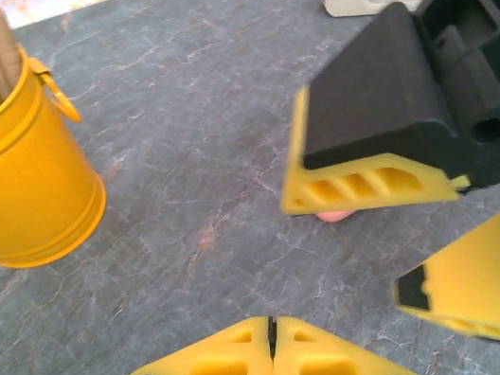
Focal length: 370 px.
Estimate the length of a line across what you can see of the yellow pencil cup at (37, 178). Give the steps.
Real size ~ 13.0 cm
Opposite edges: (37, 61), (37, 265)
Size in the image = 265 - 61 = 204 px
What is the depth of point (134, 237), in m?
0.26
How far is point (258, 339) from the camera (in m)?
0.08
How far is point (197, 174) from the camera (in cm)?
29.3
